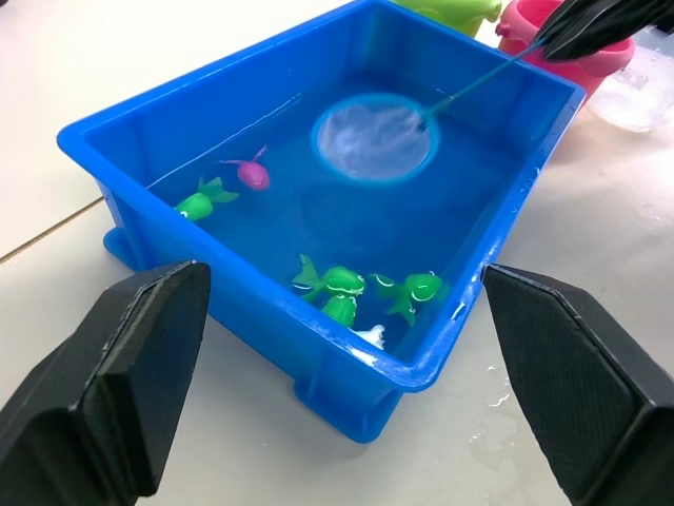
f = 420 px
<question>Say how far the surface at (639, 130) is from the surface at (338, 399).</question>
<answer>44.9 centimetres</answer>
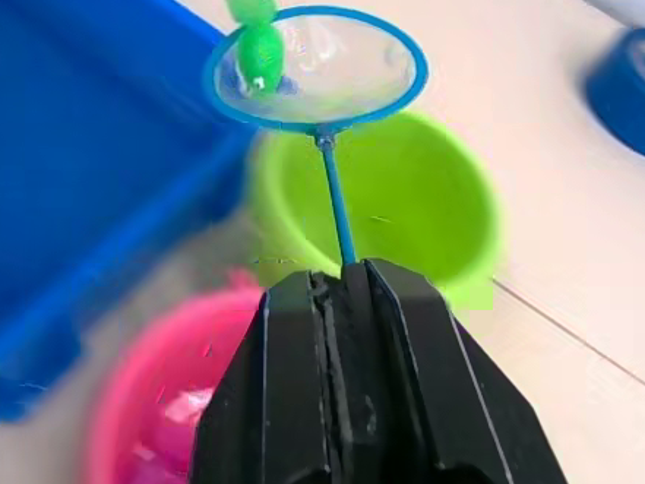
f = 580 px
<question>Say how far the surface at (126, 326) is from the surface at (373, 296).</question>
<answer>22.0 centimetres</answer>
